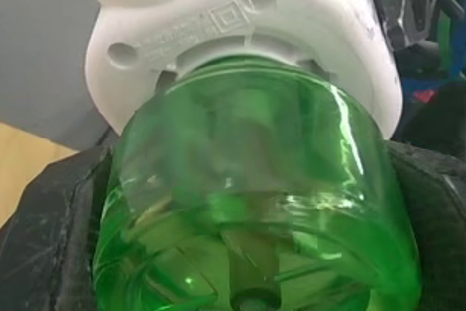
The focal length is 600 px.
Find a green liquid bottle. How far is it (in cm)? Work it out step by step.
Position in the image: (258, 258)
Edges: (102, 220), (407, 220)
Size in the image = 407 − 102 = 305 px
True size ≈ 4.0 cm
Distance = focal length × true size / size in the image = 600 × 4.0 / 305 = 7.9 cm
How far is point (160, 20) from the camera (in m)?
0.100
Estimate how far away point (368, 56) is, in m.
0.104
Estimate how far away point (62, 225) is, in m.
0.073
